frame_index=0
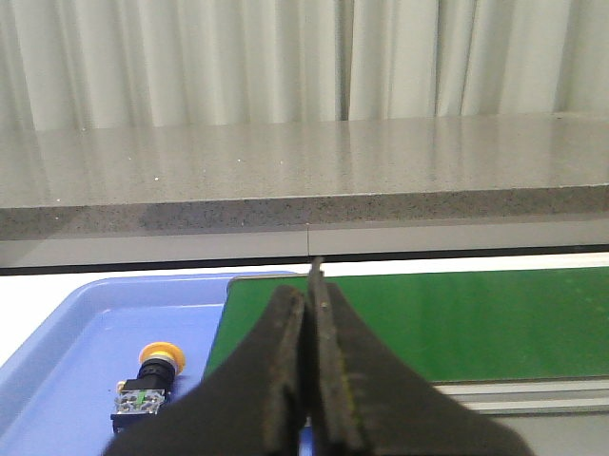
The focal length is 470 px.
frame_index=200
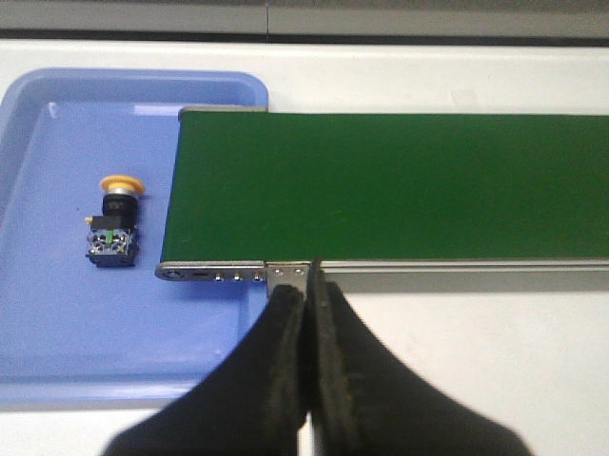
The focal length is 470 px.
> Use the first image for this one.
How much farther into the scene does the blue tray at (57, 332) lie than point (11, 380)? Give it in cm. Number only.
6.9
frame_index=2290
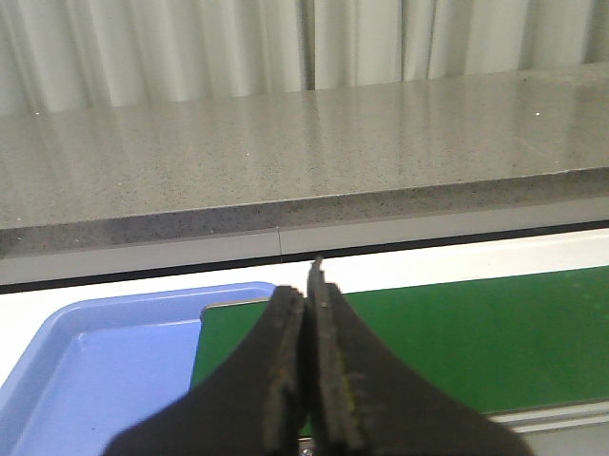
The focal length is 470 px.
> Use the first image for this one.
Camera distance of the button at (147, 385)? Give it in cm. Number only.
36.6
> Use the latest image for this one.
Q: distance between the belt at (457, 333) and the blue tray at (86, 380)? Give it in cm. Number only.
35.8
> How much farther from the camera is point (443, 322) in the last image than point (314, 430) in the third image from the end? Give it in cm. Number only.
31.0
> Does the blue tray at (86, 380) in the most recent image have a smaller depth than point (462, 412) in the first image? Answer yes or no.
No.
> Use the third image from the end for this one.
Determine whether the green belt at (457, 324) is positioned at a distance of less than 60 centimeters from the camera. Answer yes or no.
Yes.
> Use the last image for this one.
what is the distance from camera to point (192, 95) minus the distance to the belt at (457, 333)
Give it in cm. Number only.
77.7
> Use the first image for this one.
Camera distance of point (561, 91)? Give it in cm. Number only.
120.8
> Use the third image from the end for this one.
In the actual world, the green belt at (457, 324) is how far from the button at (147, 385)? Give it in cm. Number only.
24.5
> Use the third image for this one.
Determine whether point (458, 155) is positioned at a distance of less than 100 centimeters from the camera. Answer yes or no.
Yes.
